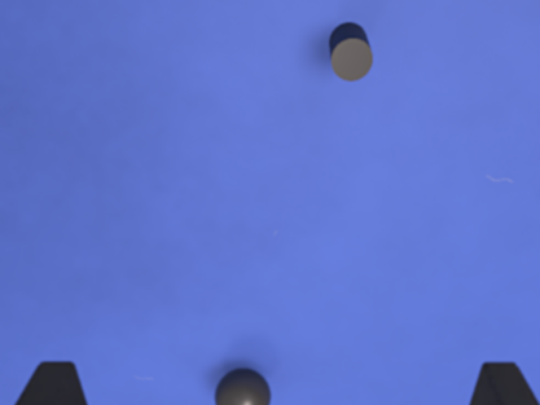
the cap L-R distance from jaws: 0.030 m to the right.
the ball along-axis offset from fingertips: 0.155 m.
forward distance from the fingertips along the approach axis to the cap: 0.154 m.
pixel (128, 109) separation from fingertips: 0.200 m.
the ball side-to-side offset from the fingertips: 0.028 m to the left.
